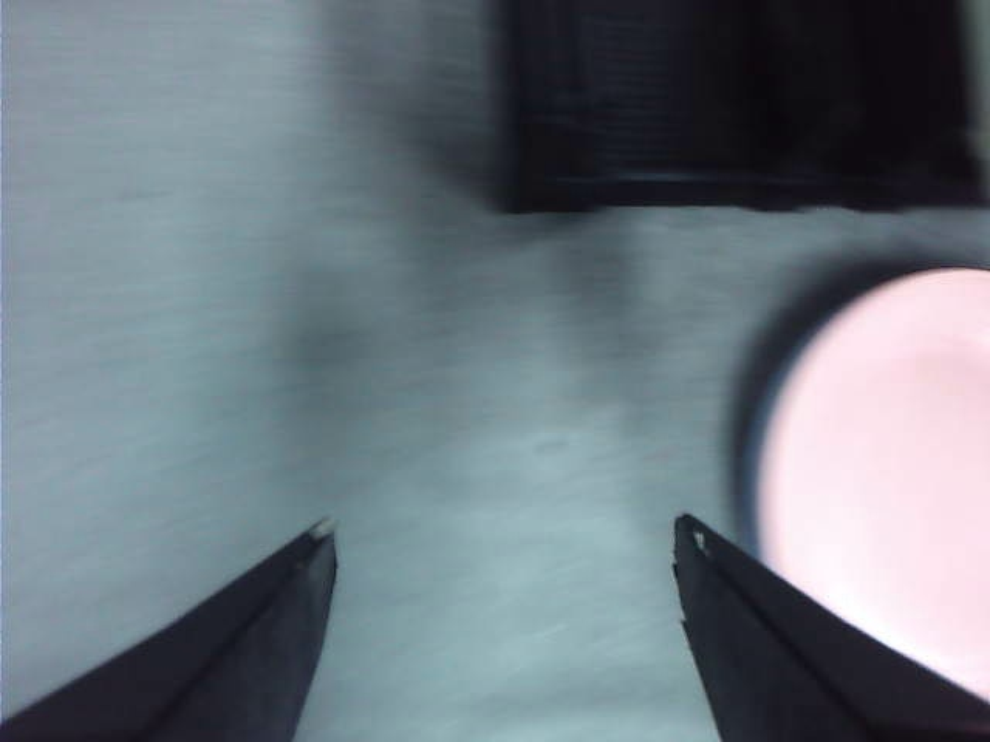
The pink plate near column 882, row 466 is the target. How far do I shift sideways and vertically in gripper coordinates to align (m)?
right by 0.16, down by 0.07
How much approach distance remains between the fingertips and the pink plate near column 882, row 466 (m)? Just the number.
0.16
